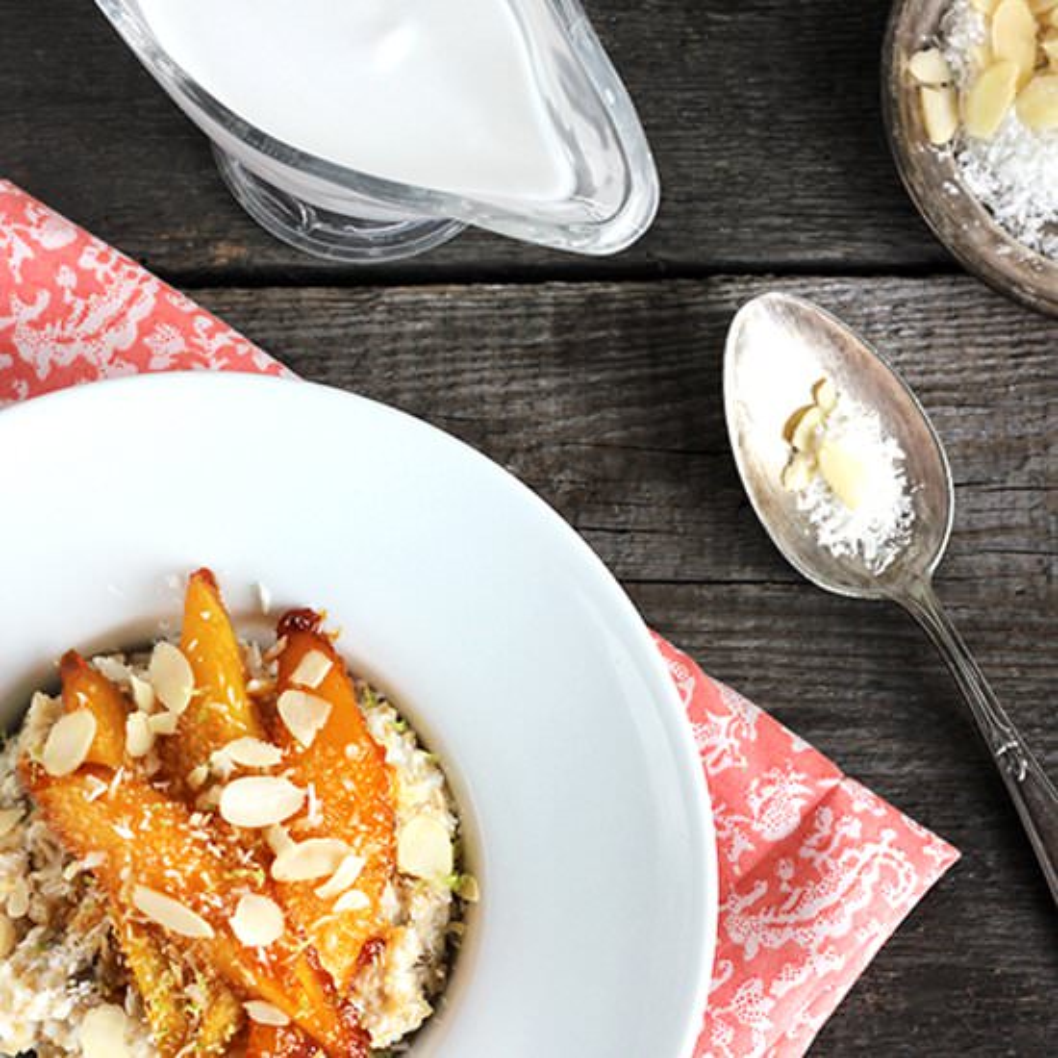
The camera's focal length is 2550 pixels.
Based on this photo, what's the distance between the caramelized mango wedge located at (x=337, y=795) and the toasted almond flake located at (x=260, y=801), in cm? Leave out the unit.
1.6
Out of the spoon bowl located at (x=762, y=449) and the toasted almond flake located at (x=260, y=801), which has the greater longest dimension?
spoon bowl
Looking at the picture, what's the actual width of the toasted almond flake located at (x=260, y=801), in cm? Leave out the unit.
1.0
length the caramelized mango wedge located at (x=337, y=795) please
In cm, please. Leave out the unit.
7.4
